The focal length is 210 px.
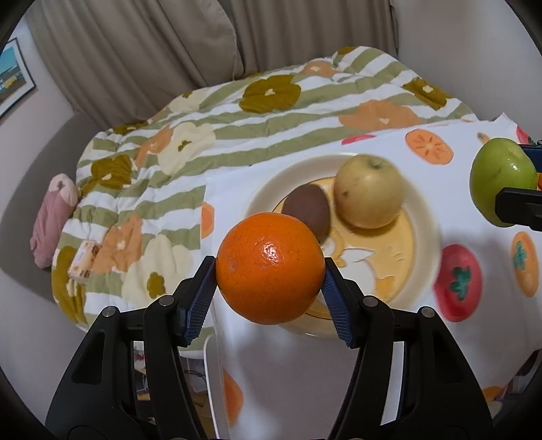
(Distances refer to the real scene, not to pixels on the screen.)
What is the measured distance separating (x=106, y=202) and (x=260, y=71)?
41.43 inches

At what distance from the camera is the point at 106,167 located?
0.73m

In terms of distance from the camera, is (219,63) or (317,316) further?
(219,63)

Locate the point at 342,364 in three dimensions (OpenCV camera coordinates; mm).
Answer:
(63, 135, 133)

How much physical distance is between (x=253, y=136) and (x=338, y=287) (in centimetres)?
64.4

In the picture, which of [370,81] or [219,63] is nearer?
[370,81]

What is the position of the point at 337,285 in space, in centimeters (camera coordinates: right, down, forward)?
(3.1, 3.5, 8.6)

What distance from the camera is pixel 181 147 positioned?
2.382 ft

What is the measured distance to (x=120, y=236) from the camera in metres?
0.56

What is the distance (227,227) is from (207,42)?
3.279 feet

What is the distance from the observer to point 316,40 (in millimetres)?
916

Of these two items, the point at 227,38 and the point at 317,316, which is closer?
the point at 317,316

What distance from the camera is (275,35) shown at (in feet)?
2.83

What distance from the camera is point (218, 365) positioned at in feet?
0.47

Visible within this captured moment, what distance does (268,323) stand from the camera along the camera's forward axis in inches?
3.73

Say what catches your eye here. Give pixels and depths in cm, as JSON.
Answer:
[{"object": "plate", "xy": [419, 210], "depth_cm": 17.1}]

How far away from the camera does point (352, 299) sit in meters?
0.07

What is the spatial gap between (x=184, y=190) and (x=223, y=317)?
50.8 cm
